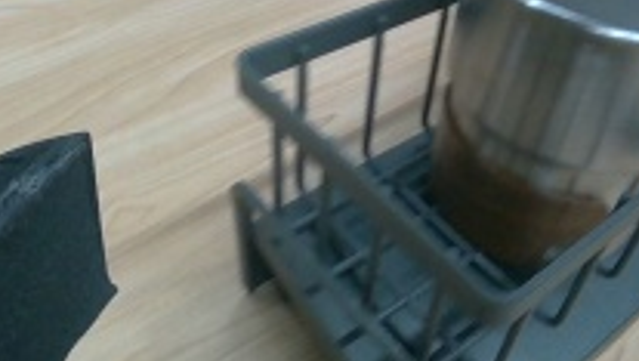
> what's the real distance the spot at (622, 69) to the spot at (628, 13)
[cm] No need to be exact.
I get 7 cm.
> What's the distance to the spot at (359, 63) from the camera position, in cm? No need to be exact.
About 34 cm.
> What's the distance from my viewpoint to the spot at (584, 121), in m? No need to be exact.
It's 0.15 m away.
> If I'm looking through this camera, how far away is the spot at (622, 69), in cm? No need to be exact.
14 cm or so.
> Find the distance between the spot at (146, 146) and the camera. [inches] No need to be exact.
Depth: 11 in.
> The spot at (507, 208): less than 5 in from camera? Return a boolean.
False
